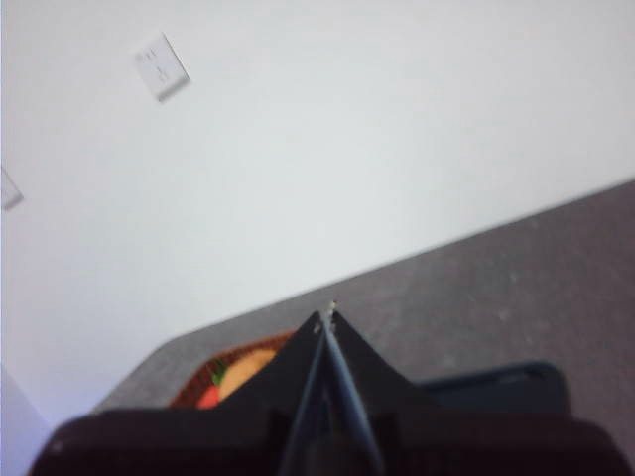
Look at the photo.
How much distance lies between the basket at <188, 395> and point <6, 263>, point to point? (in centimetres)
74.1 cm
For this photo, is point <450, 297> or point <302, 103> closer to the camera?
point <450, 297>
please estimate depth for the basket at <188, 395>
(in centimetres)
58.6 cm
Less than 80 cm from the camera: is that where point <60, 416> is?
no
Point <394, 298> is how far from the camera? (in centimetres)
69.0 cm
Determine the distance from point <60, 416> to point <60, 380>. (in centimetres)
13.4 cm
